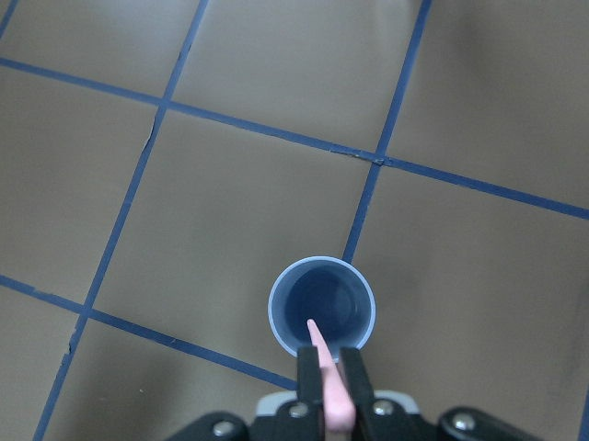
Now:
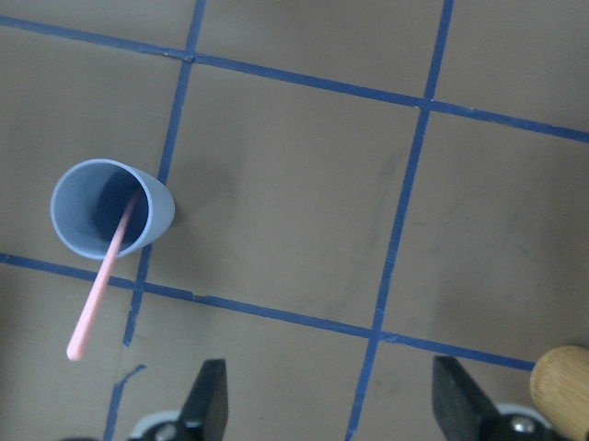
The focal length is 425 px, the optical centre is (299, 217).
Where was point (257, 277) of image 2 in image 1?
[436, 393]
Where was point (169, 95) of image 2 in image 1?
[356, 194]
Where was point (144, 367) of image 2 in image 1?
out of view
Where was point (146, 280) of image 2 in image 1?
hidden
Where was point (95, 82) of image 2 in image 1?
[285, 176]
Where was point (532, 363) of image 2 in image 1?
out of view
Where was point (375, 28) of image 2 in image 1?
[570, 145]
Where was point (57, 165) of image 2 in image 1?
[237, 253]
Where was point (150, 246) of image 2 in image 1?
hidden
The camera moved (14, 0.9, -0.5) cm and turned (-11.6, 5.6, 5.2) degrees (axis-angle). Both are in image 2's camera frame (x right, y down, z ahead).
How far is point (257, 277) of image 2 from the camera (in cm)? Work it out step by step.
Match in image 1: (436, 393)
Lens distortion: small
Without the rotation = (436, 393) rotated by (11.6, -5.6, -5.2) degrees = (395, 286)
Disparity in x = 395 - 257 = 138 px
Pixels from centre = 395 - 299 = 96 px
Depth = (focal length * move right - pixels from centre * move ahead) / disparity = (425 * 14 - 96 * (-0.5)) / 138 = (5950 - (-48)) / 138 = 5998 / 138 = 43.5 cm
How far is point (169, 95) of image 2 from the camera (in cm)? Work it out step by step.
Match in image 1: (356, 194)
Lens distortion: small
Without the rotation = (356, 194) rotated by (11.6, -5.6, -5.2) degrees = (309, 103)
Disparity in x = 309 - 169 = 140 px
Pixels from centre = 309 - 299 = 10 px
Depth = (focal length * move right - pixels from centre * move ahead) / disparity = (425 * 14 - 10 * (-0.5)) / 140 = (5950 - (-5)) / 140 = 5955 / 140 = 42.5 cm
